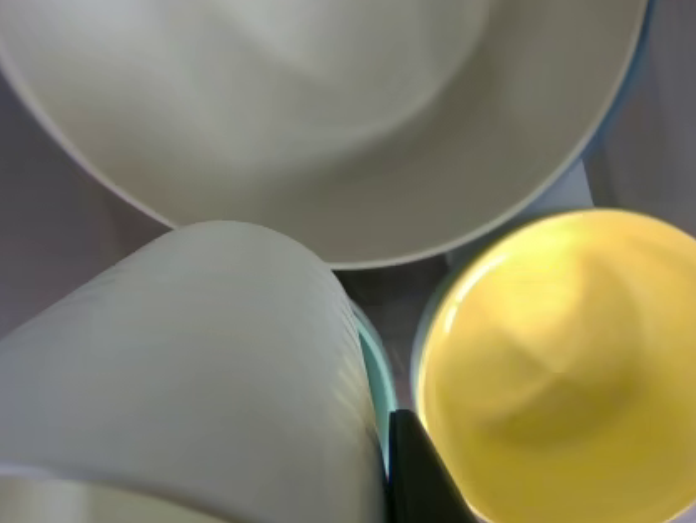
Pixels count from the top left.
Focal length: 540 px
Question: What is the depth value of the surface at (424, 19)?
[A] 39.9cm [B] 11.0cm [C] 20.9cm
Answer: [C]

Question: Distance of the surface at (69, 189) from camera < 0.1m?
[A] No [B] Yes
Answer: [A]

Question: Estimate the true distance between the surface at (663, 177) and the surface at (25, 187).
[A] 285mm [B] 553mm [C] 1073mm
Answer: [A]

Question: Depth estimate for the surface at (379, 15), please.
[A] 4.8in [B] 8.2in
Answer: [B]

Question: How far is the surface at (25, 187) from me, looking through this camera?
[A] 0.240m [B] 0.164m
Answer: [A]

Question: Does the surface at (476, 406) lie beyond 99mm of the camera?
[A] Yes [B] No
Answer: [A]

